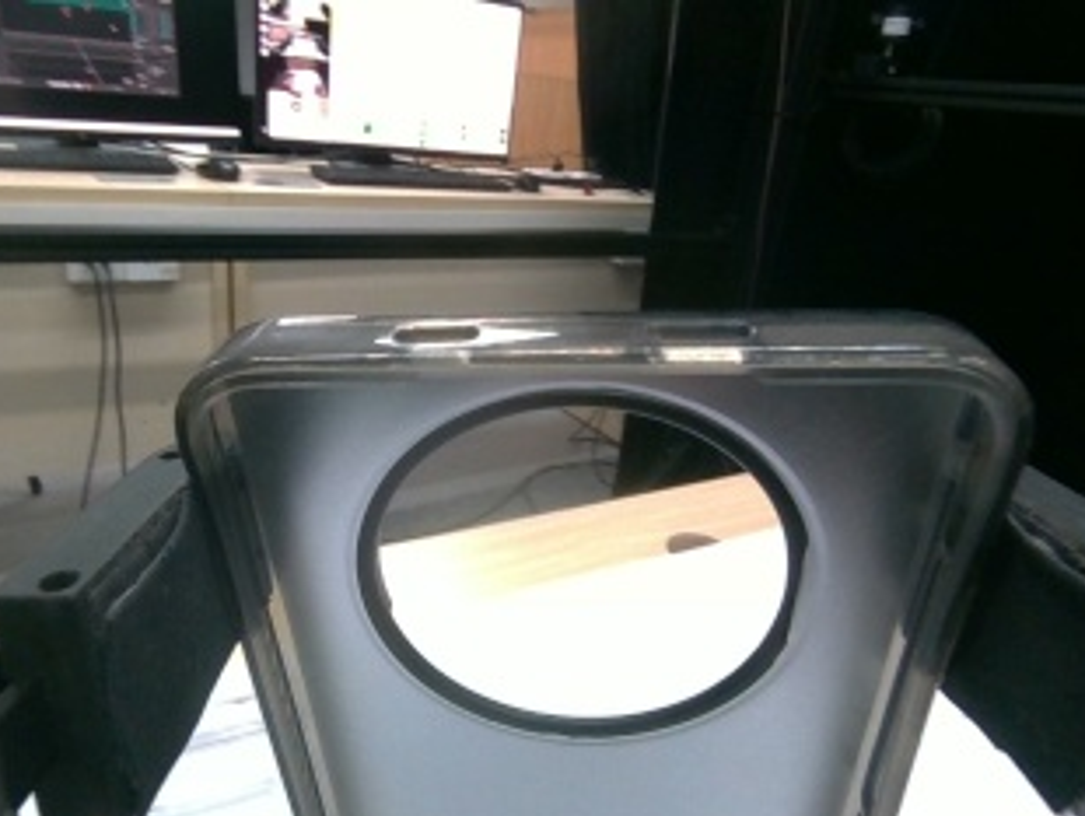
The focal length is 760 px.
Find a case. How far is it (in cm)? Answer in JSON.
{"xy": [862, 411], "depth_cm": 6.9}
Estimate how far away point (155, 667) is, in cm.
7.0
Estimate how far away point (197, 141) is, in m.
1.552
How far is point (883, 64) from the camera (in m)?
1.340
